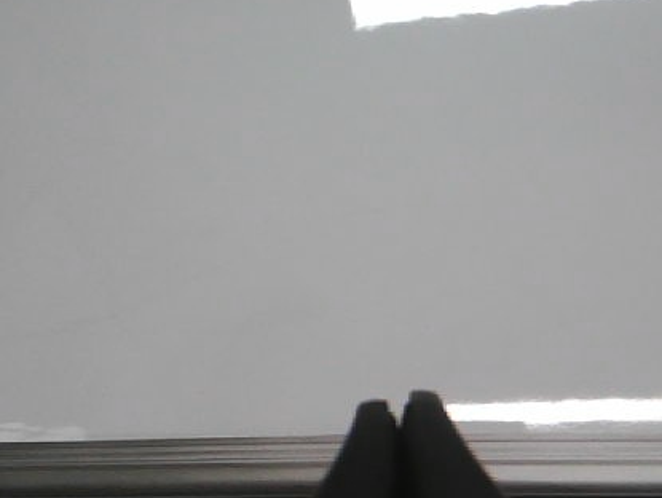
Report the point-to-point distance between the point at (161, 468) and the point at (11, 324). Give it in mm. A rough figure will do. About 89 millimeters.
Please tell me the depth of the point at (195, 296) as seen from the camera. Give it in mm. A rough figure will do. About 323 millimeters.
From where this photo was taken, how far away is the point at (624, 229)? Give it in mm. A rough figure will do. About 293 millimeters.
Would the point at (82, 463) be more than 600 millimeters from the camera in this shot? No.
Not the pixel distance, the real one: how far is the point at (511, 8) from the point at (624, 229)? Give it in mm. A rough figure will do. About 103 millimeters.
